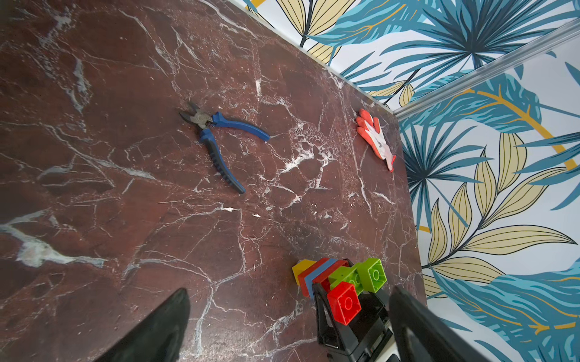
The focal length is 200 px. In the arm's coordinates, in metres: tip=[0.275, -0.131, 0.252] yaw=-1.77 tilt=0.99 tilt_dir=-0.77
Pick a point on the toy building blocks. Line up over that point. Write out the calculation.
Toy building blocks: pixel (343, 276)
Spot straight below the gripper: (176, 265)
Error right in the picture ≈ 0.197 m
Error up in the picture ≈ -0.016 m
Picture right, in the arm's axes = (cos(yaw), sin(yaw)) = (cos(-1.77), sin(-1.77)) = (-0.198, -0.980)
Picture up, in the arm's axes = (-sin(yaw), cos(yaw)) = (0.980, -0.198)
Move = error right * picture right + error up * picture up = 0.197 * (-0.198, -0.980) + (-0.016) * (0.980, -0.198) = (-0.055, -0.190) m
Goal = tip + move = (0.275, -0.131) + (-0.055, -0.190) = (0.220, -0.321) m
Length of the move = sqrt((-0.055)^2 + (-0.190)^2) = 0.198 m
Lined up to begin with (within 0.02 m)? 0.198 >= 0.02, so no
